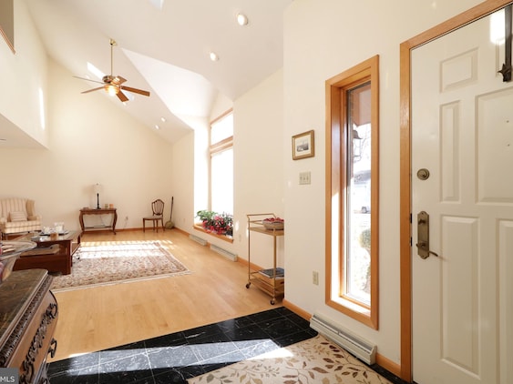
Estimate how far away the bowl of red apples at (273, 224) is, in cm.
306.4
